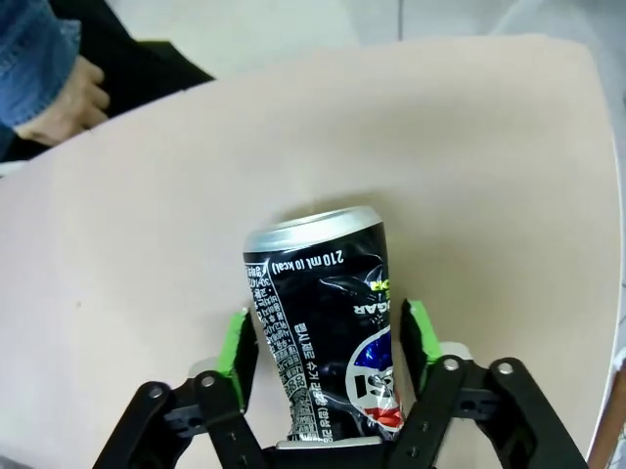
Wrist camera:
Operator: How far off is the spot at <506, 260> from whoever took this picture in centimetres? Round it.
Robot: 14
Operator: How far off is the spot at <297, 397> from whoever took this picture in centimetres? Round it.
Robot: 12
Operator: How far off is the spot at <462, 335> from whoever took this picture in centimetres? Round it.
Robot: 15
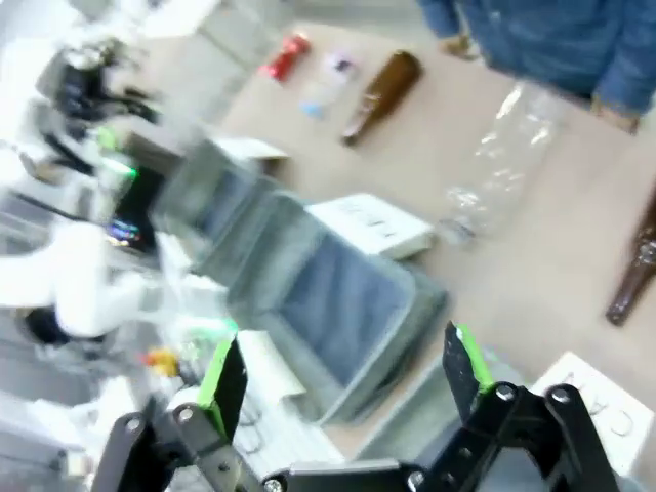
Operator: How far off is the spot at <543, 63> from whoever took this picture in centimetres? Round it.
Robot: 47
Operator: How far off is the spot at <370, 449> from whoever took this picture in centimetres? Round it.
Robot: 37
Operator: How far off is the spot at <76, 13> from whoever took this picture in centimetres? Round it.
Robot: 337
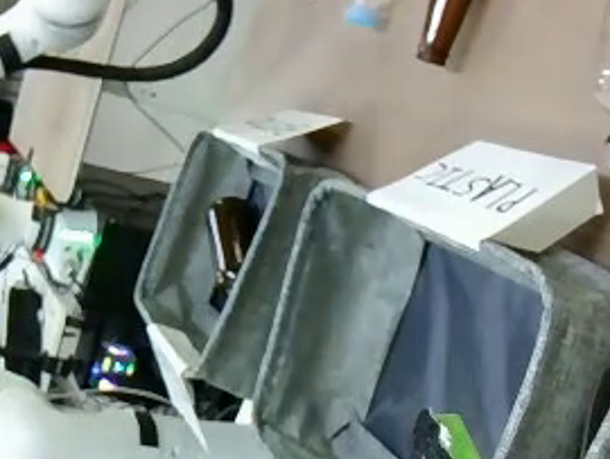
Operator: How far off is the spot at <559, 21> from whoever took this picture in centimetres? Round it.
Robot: 58
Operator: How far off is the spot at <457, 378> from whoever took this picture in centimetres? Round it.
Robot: 60
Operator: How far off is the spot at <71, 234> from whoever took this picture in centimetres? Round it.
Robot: 197
